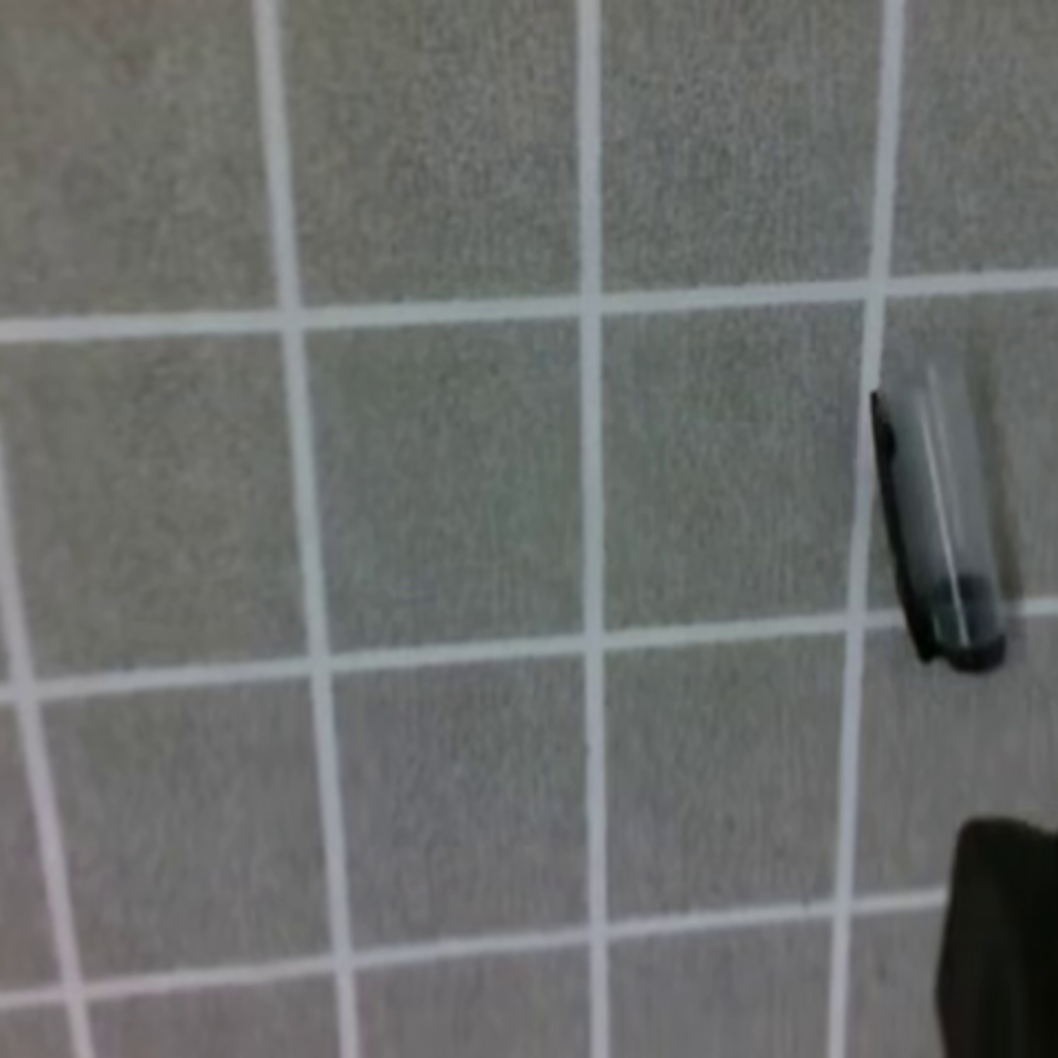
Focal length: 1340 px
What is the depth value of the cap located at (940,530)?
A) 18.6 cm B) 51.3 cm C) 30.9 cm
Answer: A
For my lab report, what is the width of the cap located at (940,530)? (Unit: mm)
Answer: 14 mm
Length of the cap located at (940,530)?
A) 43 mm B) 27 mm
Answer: A
